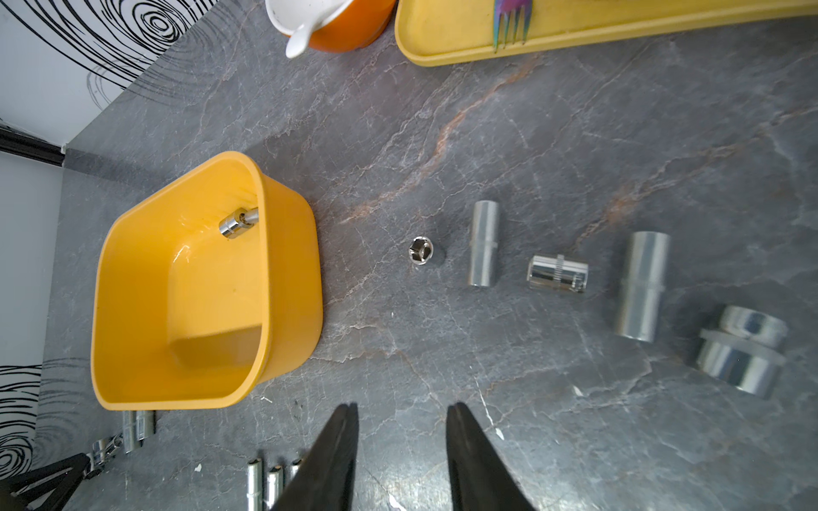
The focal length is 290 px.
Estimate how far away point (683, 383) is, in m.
0.133
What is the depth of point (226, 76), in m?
0.343
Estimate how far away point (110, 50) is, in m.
0.446
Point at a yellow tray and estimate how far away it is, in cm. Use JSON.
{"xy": [441, 29], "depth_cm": 21.0}
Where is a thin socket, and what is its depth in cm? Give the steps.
Location: (484, 242)
Endpoints: (481, 286), (487, 200)
Size in pixels = sqrt((487 - 481)^2 + (286 - 200)^2) = 86 px
Real size ≈ 4.8 cm
Depth = focal length * real size / size in pixels = 290 * 4.8 / 86 = 16.2 cm
